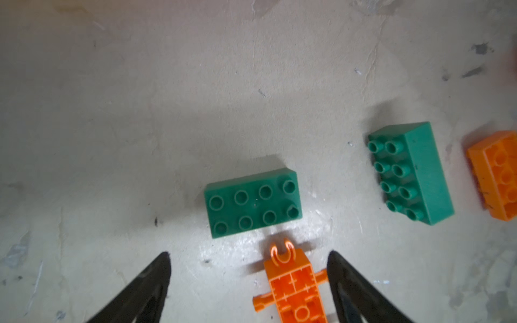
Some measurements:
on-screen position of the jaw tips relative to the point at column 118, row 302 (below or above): Above.
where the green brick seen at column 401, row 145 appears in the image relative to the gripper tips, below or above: Above.
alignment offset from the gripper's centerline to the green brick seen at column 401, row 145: 103 mm right / 40 mm up.
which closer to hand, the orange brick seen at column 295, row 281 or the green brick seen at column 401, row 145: The orange brick.
